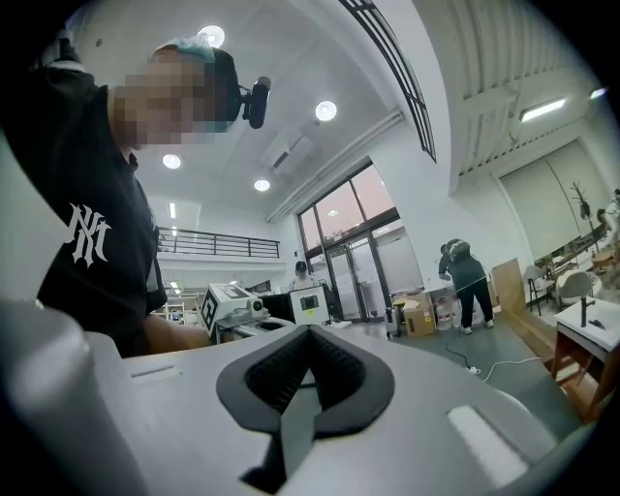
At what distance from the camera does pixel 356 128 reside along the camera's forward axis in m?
3.505

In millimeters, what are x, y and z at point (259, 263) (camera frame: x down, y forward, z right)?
(406, 5179, -1851)

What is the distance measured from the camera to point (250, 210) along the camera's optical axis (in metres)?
6.099

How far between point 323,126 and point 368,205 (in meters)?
2.709

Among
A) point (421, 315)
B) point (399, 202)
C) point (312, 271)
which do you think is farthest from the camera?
point (312, 271)

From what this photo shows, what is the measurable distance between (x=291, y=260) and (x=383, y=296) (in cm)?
349.7

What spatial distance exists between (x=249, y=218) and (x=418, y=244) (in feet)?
19.318

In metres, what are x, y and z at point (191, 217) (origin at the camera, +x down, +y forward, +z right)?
(-1.234, 4.338, -4.235)

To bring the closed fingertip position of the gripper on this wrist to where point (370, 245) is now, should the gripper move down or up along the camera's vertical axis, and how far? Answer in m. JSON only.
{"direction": "up", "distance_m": 0.229}

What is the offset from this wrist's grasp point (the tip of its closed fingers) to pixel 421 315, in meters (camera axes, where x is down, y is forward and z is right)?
(1.062, 1.986, 1.975)

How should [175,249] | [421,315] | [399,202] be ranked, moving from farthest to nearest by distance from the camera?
[175,249], [399,202], [421,315]

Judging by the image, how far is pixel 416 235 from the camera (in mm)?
2843

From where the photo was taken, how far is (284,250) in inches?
235.97

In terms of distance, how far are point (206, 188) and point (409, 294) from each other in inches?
267.79

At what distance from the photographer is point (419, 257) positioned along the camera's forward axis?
2.751 m

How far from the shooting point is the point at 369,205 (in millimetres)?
3957

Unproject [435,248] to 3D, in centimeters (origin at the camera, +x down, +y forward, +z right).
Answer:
(-7.3, 252.4, 263.0)

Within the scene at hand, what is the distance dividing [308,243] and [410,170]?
4.063 metres

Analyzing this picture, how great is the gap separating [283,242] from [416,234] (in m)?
4.771

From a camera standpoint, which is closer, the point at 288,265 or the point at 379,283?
the point at 379,283

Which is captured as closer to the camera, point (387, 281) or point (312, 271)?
point (387, 281)

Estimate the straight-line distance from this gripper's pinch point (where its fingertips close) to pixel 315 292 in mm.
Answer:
1598

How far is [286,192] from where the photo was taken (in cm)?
565.5

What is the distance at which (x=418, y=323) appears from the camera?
6.891 ft

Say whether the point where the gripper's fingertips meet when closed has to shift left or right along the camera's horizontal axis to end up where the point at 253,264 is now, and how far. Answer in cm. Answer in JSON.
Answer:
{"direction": "left", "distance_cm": 201.2}

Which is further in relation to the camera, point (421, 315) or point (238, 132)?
point (238, 132)

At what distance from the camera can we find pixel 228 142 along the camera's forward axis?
3304 millimetres
